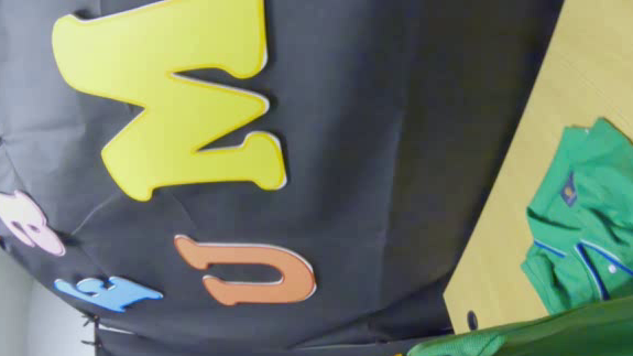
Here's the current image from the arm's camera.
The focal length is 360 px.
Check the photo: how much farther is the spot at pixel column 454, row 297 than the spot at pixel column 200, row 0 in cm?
around 37.4 cm
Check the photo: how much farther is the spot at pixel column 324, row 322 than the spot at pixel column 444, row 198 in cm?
around 24.2 cm
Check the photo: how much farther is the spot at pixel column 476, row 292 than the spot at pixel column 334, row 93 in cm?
around 16.4 cm
